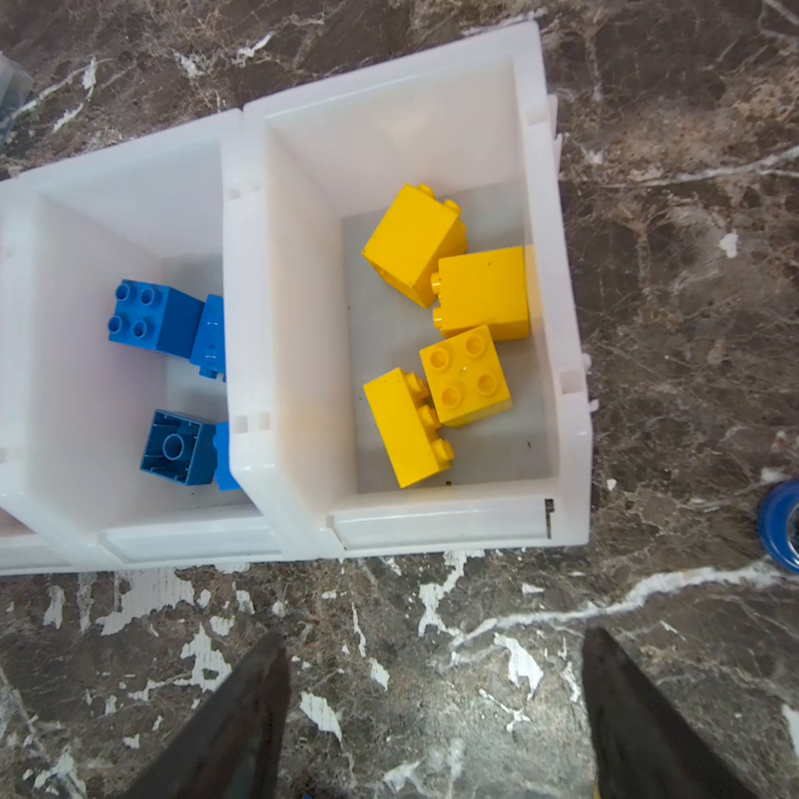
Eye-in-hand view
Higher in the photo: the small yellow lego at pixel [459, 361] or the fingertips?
In the photo, the small yellow lego at pixel [459, 361] appears higher than the fingertips.

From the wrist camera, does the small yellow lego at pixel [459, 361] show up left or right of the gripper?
Relative to my fingers, the small yellow lego at pixel [459, 361] is on my right.

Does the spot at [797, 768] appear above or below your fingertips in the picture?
In the picture, the spot at [797, 768] is below the fingertips.

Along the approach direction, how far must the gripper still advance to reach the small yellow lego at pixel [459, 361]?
In the gripper's forward direction, the gap from the tips to the small yellow lego at pixel [459, 361] measures 11.6 cm.

